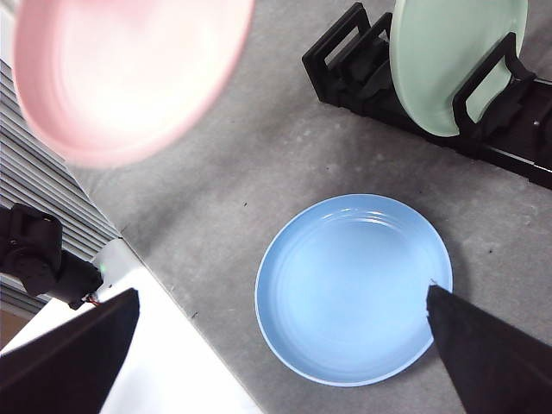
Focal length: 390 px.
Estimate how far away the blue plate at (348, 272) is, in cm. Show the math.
Actual size ~ 19.5 cm
Edges: (317, 381), (385, 197)
Size in pixels = sqrt((385 - 317)**2 + (381 - 197)**2) = 196 px
Distance = focal length * actual size / size in pixels = 390 * 19.5 / 196 = 38.8 cm
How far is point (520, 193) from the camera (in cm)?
38.7
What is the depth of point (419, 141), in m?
0.471
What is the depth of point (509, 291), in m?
0.345
